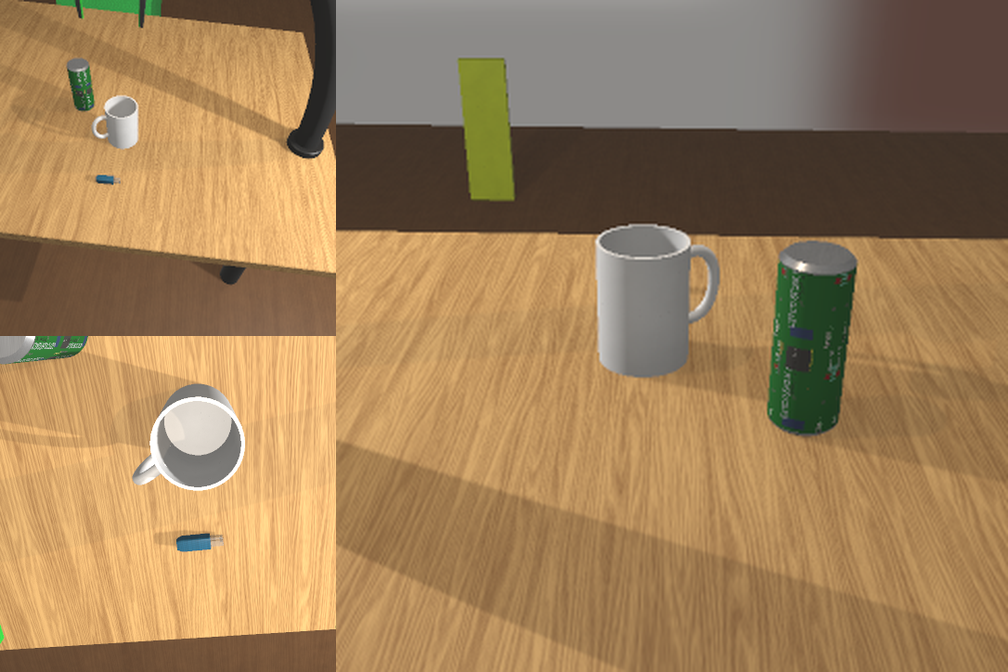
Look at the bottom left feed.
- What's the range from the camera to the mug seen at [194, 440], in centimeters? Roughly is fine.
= 40
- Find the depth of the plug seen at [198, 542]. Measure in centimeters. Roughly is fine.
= 44
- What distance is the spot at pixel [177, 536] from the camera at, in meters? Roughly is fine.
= 0.45
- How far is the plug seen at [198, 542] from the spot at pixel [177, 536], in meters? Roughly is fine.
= 0.03
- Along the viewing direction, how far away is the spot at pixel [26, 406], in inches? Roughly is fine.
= 16
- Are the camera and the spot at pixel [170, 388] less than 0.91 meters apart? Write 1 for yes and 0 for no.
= 1
